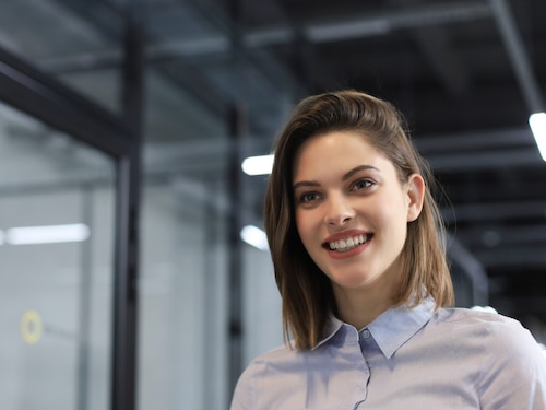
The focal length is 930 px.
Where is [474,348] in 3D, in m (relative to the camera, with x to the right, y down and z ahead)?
(0.26, 0.18, 1.19)

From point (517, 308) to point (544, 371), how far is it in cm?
1914

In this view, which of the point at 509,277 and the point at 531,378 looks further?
the point at 509,277

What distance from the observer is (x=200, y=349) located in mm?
4364

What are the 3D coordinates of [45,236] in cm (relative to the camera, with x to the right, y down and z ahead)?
(-77, 11, 313)

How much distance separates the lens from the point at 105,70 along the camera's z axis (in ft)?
12.2

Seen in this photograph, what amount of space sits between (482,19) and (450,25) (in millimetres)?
614

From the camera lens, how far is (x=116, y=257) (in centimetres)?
360

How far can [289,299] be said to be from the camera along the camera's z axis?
1405 millimetres

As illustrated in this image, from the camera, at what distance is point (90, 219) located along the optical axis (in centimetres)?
347

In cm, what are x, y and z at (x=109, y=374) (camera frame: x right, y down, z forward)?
(-62, 64, 351)

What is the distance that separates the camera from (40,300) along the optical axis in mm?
3049

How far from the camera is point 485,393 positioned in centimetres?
116

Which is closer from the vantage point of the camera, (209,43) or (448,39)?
(209,43)

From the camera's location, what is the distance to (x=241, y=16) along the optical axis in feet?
16.7

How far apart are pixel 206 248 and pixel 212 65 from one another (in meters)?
0.94

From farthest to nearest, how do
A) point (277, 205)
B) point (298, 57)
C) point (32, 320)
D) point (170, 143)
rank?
point (298, 57)
point (170, 143)
point (32, 320)
point (277, 205)

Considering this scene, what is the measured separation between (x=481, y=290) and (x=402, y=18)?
10.1 m

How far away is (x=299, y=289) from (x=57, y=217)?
1.99 metres

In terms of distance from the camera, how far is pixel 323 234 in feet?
4.12

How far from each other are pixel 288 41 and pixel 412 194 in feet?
14.1

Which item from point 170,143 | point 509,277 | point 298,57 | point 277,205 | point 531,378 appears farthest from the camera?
point 509,277

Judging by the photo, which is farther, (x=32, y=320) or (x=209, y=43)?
(x=209, y=43)
